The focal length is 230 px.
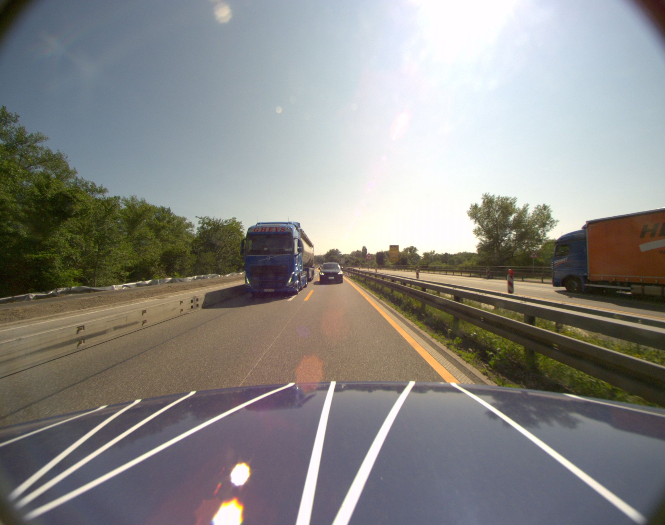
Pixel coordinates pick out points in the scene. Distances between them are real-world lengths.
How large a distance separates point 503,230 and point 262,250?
34622 mm

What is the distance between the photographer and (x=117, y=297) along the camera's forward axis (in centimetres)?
1178

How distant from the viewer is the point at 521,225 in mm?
29506

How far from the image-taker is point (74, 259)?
44.0ft

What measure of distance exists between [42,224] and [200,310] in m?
12.1

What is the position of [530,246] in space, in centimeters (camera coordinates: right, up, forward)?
(2670, 256, 3163)

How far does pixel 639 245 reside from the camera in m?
10.4

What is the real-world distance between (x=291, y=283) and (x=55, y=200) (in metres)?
14.3

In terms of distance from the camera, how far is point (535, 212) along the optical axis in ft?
105

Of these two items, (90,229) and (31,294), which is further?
(90,229)

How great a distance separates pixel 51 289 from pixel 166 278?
10.2 m

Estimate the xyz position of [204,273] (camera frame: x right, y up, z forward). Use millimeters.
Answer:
(-17252, -1107, 31193)

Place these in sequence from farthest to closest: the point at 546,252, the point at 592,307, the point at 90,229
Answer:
1. the point at 546,252
2. the point at 90,229
3. the point at 592,307

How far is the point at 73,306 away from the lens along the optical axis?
9295mm

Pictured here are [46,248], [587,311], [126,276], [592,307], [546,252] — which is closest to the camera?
[587,311]

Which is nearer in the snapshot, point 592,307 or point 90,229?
point 592,307

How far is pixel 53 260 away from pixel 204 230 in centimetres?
2575

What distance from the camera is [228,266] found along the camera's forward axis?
41890mm

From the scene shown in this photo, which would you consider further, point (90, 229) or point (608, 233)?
point (90, 229)

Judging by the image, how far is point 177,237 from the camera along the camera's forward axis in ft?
262

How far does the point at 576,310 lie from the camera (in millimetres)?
9773

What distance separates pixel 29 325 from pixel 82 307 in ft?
8.63

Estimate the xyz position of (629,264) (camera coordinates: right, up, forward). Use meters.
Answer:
(13.69, 0.01, 10.83)
